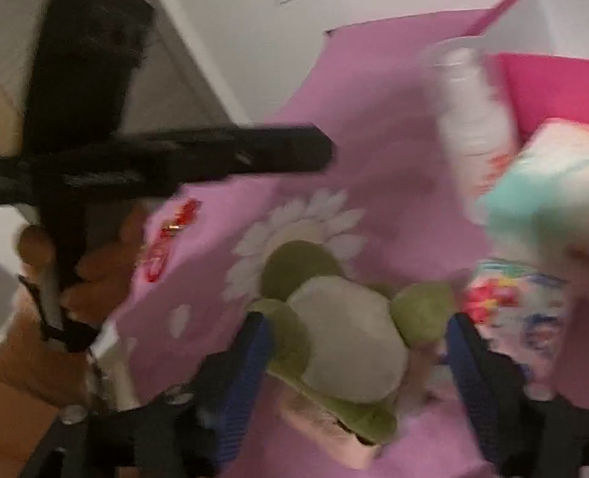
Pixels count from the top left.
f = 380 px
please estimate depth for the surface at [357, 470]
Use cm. 16.0 cm.
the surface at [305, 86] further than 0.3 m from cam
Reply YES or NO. YES.
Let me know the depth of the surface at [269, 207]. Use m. 0.377 m.
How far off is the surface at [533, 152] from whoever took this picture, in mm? 166 mm.
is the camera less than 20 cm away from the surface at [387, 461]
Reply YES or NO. YES.
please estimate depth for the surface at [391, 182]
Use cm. 30.3 cm.
